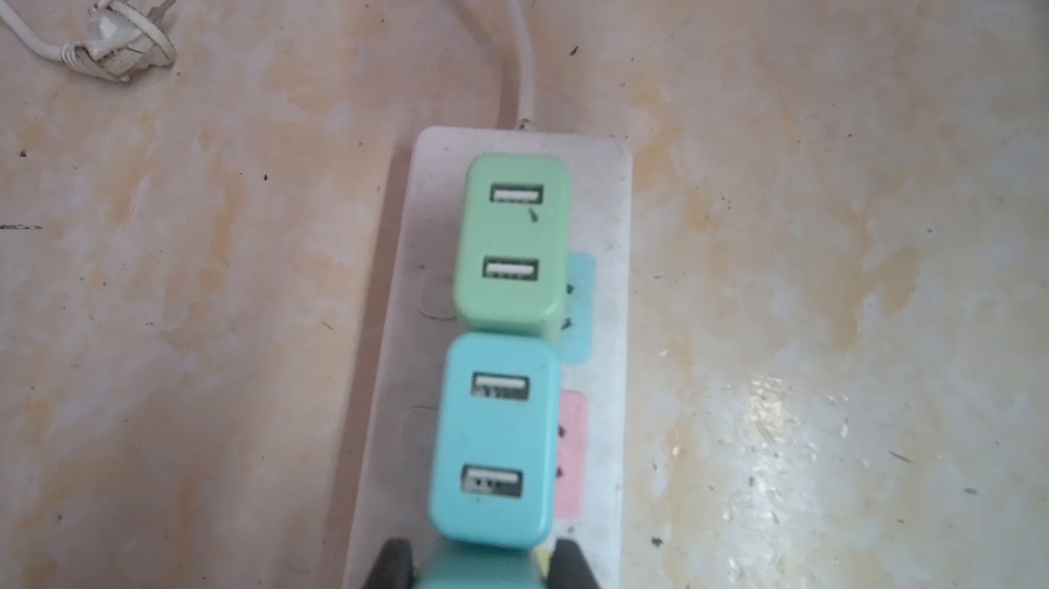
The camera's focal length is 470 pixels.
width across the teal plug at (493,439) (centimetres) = 2.5
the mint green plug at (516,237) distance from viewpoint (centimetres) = 10.7
